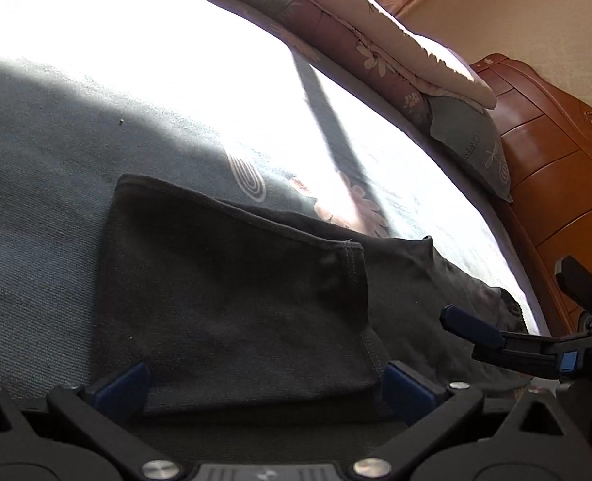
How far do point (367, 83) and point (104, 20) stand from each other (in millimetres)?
814

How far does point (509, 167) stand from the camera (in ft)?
3.914

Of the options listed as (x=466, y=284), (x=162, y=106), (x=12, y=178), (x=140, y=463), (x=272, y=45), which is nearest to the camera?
(x=140, y=463)

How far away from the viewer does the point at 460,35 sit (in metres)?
1.915

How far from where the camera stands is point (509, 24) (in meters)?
1.590

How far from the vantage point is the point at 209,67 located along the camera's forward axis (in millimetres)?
394

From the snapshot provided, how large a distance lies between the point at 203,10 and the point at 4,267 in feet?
1.963

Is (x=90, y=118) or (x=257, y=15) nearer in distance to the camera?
(x=90, y=118)

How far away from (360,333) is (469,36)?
236.0 cm

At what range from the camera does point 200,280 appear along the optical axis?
0.640 feet

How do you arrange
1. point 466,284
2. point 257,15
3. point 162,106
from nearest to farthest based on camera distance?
point 162,106 → point 466,284 → point 257,15

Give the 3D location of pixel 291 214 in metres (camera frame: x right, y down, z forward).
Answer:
(-0.004, -0.020, 0.271)

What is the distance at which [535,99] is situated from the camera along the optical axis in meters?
1.250

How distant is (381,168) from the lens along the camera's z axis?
1.811ft

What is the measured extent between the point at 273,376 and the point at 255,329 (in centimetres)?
2.9

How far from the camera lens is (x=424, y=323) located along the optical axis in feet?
1.081

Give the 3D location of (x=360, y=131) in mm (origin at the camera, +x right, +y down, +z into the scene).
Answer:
(113, -191, 609)

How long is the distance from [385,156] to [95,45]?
1.589 ft

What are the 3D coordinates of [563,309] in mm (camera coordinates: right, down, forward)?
(784, 171, 827)

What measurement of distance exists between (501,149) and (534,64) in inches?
31.95

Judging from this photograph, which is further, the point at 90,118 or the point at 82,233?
the point at 90,118

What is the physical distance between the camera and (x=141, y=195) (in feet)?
0.641
